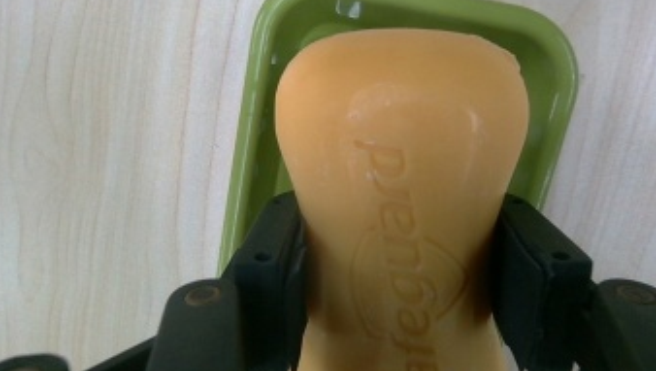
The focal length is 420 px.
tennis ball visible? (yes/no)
no
Which lies at the greater depth: point (113,160) or the green dish near (262,138)? Write NOT_FOUND for anything that's not in the picture.
point (113,160)
What's the range from the camera to point (579,348)? Measure in mm. Just the number.
69
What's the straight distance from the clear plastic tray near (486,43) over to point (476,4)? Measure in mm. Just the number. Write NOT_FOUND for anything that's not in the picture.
NOT_FOUND
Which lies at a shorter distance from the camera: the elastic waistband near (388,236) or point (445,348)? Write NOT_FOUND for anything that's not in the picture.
NOT_FOUND
